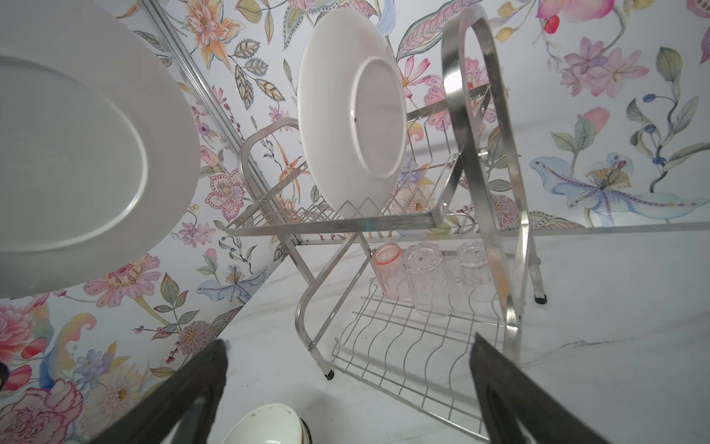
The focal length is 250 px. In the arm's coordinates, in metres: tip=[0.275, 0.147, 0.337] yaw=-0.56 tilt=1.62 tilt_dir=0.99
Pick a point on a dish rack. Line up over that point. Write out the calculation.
Dish rack: pixel (378, 358)
Where the gripper would land: below the image
Error right in the image: about -0.082 m
Error up in the image: about 0.245 m
Image right, in the arm's axes = (cos(yaw), sin(yaw)) = (cos(-0.56), sin(-0.56)) = (0.847, -0.531)
Image up, in the arm's axes = (-sin(yaw), cos(yaw)) = (0.531, 0.847)
Move = error right * image right + error up * image up = -0.082 * (0.847, -0.531) + 0.245 * (0.531, 0.847) = (0.061, 0.251) m
New position = tip + move = (0.275, 0.147) + (0.061, 0.251) = (0.336, 0.398) m
Length of the move = sqrt(0.061^2 + 0.251^2) = 0.258 m
Already lined up (within 0.02 m)? 0.258 >= 0.02, so no
